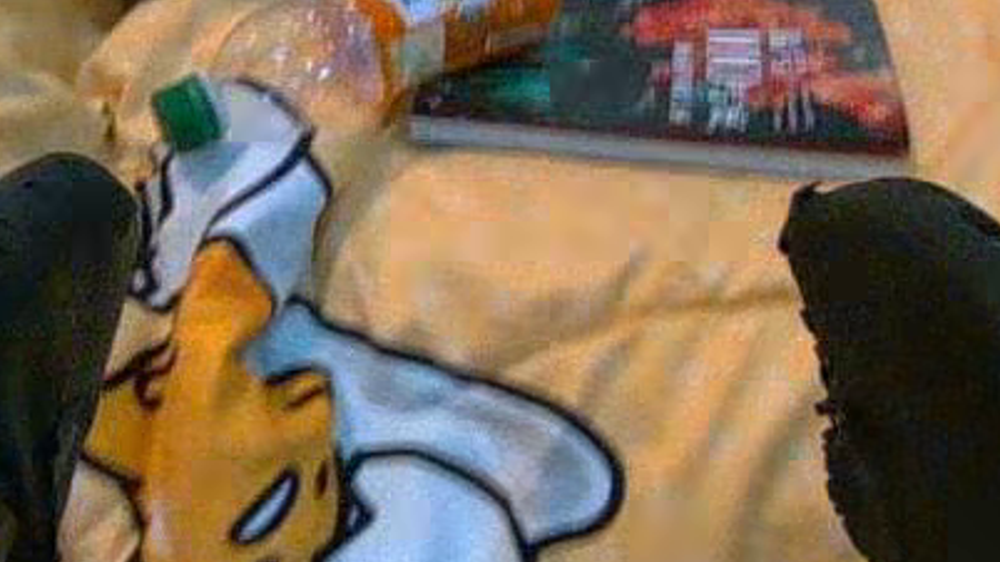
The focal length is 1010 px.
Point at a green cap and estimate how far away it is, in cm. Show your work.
Pixel: (182, 105)
Opposite edges: (174, 82), (199, 144)
Span in pixels = √((199 - 174)² + (144 - 82)²) = 67 px
Real span ≈ 2.7 cm
Depth = focal length · real span / span in pixels = 1010 · 2.7 / 67 = 40.7 cm
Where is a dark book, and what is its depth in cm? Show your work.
Pixel: (764, 78)
Opposite edges: (496, 62), (896, 82)
Span in pixels = √((896 - 496)² + (82 - 62)²) = 400 px
Real span ≈ 16.6 cm
Depth = focal length · real span / span in pixels = 1010 · 16.6 / 400 = 41.9 cm
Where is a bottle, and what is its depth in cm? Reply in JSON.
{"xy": [344, 53], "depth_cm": 44.3}
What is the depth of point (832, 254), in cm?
9.5
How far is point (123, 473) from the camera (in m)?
0.34
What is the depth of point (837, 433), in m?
0.10
